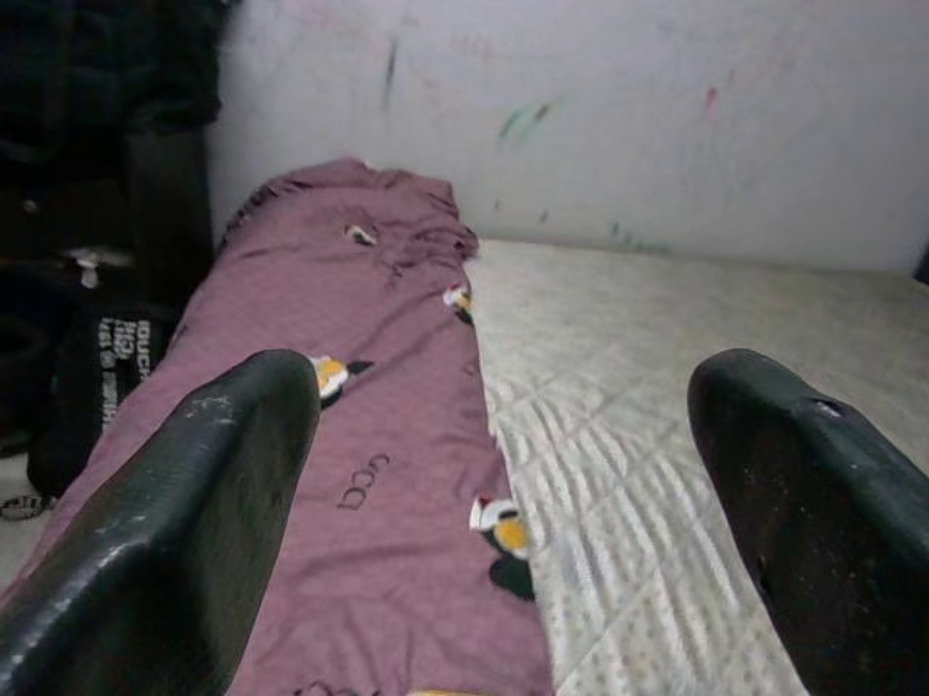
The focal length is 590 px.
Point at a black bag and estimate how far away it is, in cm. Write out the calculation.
Pixel: (118, 341)
Opposite edges: (28, 466), (143, 303)
Apparent size = √((143 - 28)² + (466 - 303)²) = 199 px
Physical size ≈ 35.0 cm
Depth = focal length · physical size / apparent size = 590 · 35.0 / 199 = 103.8 cm
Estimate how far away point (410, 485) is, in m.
0.614
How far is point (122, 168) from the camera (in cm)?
94.5
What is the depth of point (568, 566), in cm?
57.4
